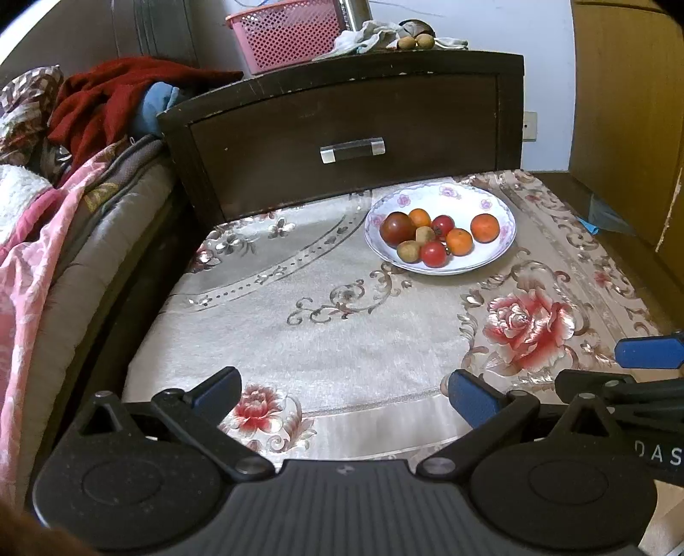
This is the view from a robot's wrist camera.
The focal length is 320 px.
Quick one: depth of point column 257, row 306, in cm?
35.3 centimetres.

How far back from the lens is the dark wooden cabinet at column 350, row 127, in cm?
Around 39.5 centimetres.

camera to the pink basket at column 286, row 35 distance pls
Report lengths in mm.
Maybe 440 millimetres.

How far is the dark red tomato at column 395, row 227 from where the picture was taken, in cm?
It's 34.0 centimetres away.

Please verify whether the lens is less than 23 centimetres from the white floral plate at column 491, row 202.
no

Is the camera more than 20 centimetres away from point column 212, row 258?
yes

